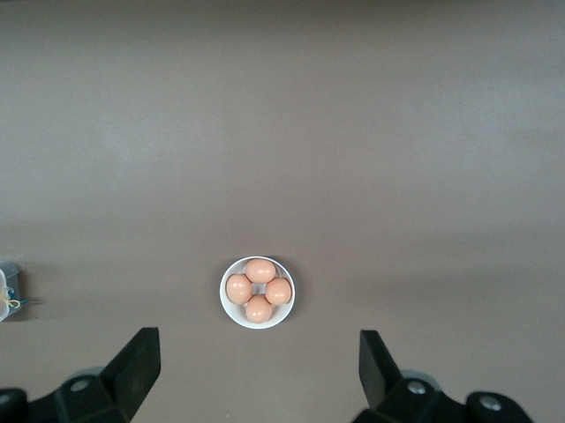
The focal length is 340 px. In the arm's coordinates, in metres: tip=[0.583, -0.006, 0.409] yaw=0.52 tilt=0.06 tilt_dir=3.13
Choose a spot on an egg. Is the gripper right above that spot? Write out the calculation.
Egg: at (259, 269)
Going straight down, the gripper lands at: (289, 227)
Gap right in the picture ≈ -0.045 m
Gap up in the picture ≈ -0.059 m
Picture right, in the arm's axes = (cos(yaw), sin(yaw)) = (cos(0.52), sin(0.52)) = (0.868, 0.497)
Picture up, in the arm's axes = (-sin(yaw), cos(yaw)) = (-0.497, 0.868)
Move = gap right * picture right + gap up * picture up = -0.045 * (0.868, 0.497) + (-0.059) * (-0.497, 0.868) = (-0.010, -0.074) m
Goal = tip + move = (0.583, -0.006) + (-0.010, -0.074) = (0.573, -0.080) m
Distance to move = sqrt((-0.010)^2 + (-0.074)^2) = 0.075 m
Lined up (within 0.02 m)? 0.075 >= 0.02, so no
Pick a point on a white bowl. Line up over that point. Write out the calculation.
White bowl: at (236, 312)
Going straight down, the gripper lands at: (289, 227)
Gap right in the picture ≈ -0.087 m
Gap up in the picture ≈ -0.134 m
Picture right, in the arm's axes = (cos(yaw), sin(yaw)) = (cos(0.52), sin(0.52)) = (0.868, 0.497)
Picture up, in the arm's axes = (-sin(yaw), cos(yaw)) = (-0.497, 0.868)
Move = gap right * picture right + gap up * picture up = -0.087 * (0.868, 0.497) + (-0.134) * (-0.497, 0.868) = (-0.009, -0.160) m
Goal = tip + move = (0.583, -0.006) + (-0.009, -0.160) = (0.574, -0.166) m
Distance to move = sqrt((-0.009)^2 + (-0.160)^2) = 0.160 m
Lined up to begin with (within 0.02 m)? 0.160 >= 0.02, so no
